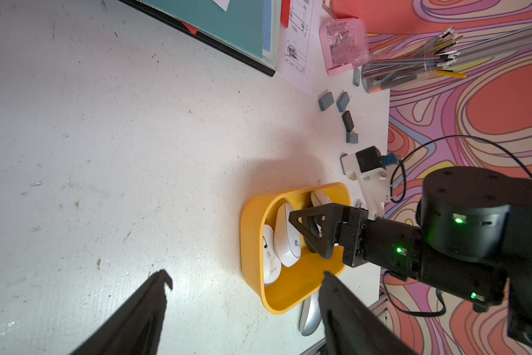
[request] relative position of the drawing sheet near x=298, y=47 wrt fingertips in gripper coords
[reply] 11.2cm right, 10.9cm up, 39.5cm forward.
